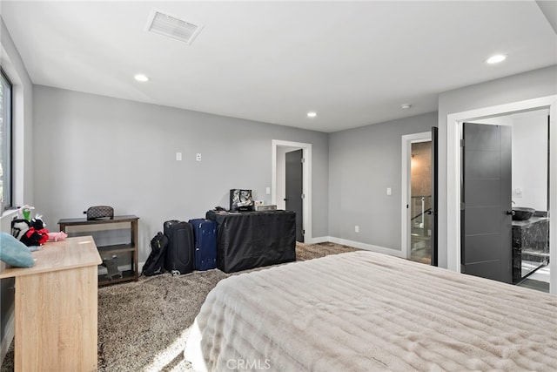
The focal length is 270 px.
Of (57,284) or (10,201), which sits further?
(10,201)

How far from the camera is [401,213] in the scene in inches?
186

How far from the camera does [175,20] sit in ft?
6.56

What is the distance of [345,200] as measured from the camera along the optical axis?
18.9 feet

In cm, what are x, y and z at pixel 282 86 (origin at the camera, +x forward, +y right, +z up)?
(329, 5, 119)

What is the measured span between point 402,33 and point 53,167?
4.01 m

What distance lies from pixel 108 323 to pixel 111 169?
6.83 ft

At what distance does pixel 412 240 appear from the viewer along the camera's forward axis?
5.18m

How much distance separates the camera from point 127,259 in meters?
3.78

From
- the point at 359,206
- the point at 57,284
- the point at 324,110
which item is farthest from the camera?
the point at 359,206

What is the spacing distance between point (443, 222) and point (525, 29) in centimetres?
213

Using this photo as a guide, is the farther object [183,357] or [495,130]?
[495,130]

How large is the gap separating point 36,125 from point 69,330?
2752mm

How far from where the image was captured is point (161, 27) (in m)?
2.07

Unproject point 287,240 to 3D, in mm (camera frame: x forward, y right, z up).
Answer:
(4406, 147, -880)

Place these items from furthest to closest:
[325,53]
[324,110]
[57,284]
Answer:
[324,110] > [325,53] > [57,284]

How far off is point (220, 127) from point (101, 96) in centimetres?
171

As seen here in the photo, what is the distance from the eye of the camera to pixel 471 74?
9.44 feet

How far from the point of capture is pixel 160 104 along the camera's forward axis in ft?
13.3

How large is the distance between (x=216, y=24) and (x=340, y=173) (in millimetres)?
4329

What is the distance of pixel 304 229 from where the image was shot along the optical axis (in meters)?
5.77

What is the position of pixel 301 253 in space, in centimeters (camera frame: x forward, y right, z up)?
(496, 42, -121)

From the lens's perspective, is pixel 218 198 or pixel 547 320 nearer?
pixel 547 320
